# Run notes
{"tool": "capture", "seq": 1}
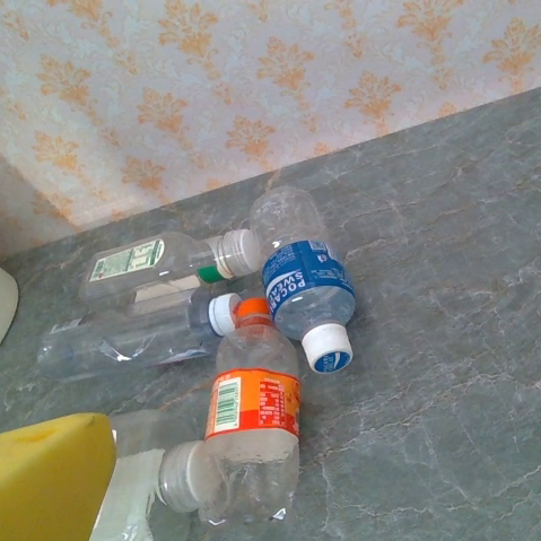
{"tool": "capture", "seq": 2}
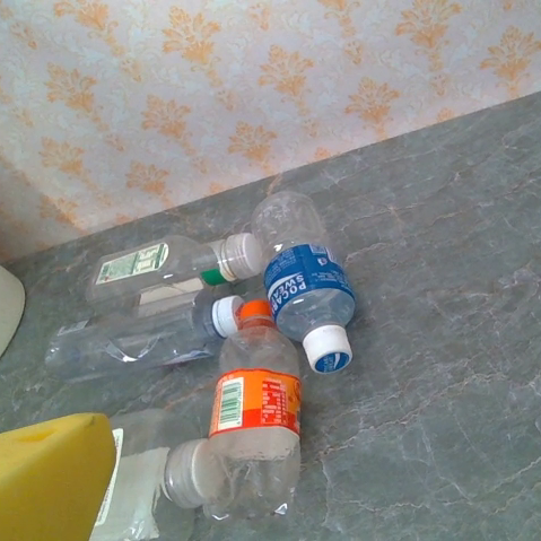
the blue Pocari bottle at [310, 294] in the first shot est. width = 59 mm
